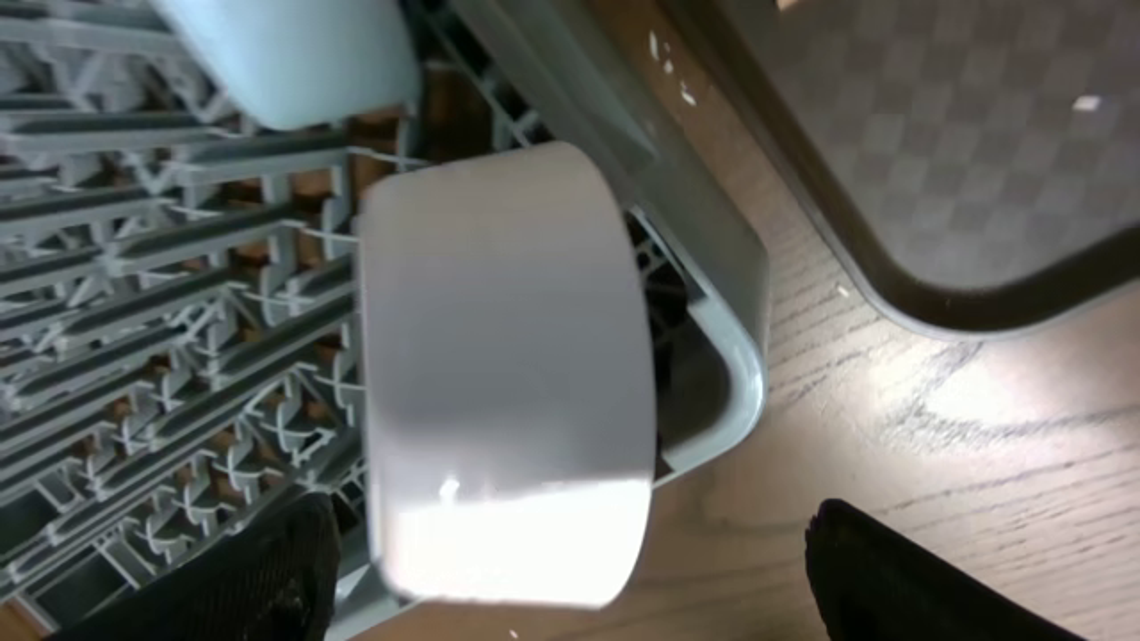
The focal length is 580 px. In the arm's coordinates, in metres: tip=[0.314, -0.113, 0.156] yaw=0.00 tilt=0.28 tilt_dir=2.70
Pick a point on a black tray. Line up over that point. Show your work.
Black tray: pixel (939, 113)
Spot straight below the gripper: (584, 488)
Offset right in the image ≈ 0.089 m
Offset up in the image ≈ 0.067 m
Image right, in the arm's axes = (cos(yaw), sin(yaw)) = (cos(0.00), sin(0.00)) = (1.000, 0.000)
Image up, in the arm's axes = (-sin(yaw), cos(yaw)) = (0.000, 1.000)
Move = offset right * image right + offset up * image up = 0.089 * (1.000, 0.000) + 0.067 * (0.000, 1.000) = (0.089, 0.067) m
Goal = tip + move = (0.314, -0.113) + (0.089, 0.067) = (0.403, -0.046) m
Length of the move = sqrt(0.089^2 + 0.067^2) = 0.111 m
Lined up to begin with (within 0.02 m)? 0.111 >= 0.02, so no
